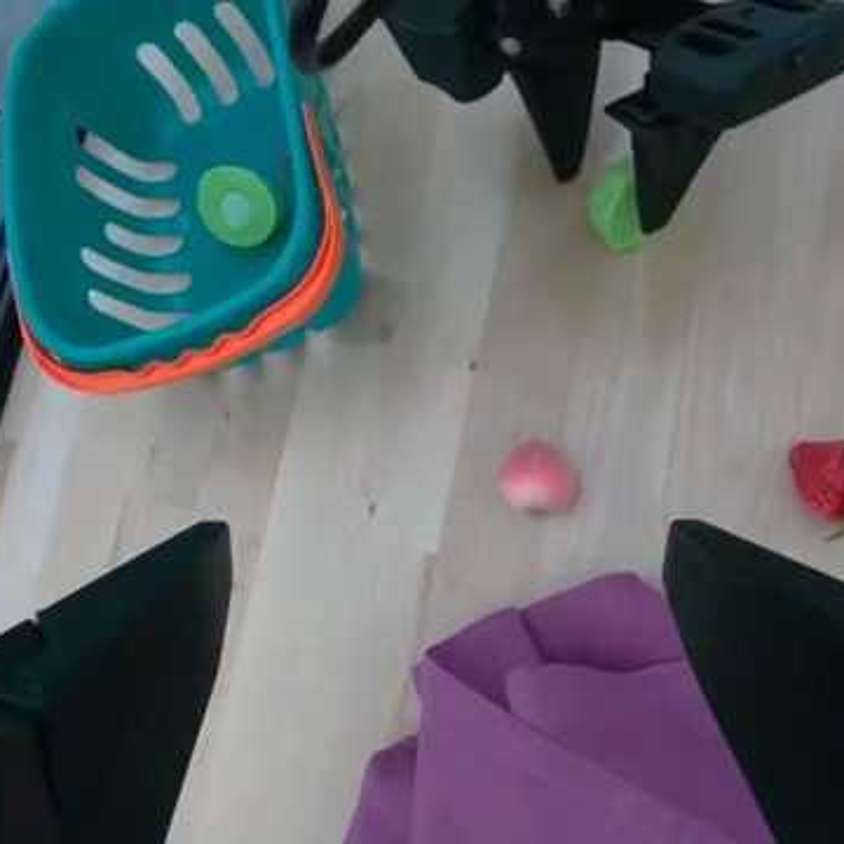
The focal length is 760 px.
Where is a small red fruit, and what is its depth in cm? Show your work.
Position in the image: (826, 477)
Edges: (816, 442), (836, 521)
Apparent span = sqrt((836 - 816)^2 + (521 - 442)^2) = 81 px
Real span ≈ 3.0 cm
Distance = focal length * real span / apparent span = 760 * 3.0 / 81 = 28.1 cm
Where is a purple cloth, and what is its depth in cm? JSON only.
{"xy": [563, 751], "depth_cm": 25.3}
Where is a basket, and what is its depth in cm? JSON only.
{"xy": [179, 214], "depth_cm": 45.1}
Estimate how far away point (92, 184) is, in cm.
42.3
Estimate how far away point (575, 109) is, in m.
0.34
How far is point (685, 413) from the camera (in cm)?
32.7
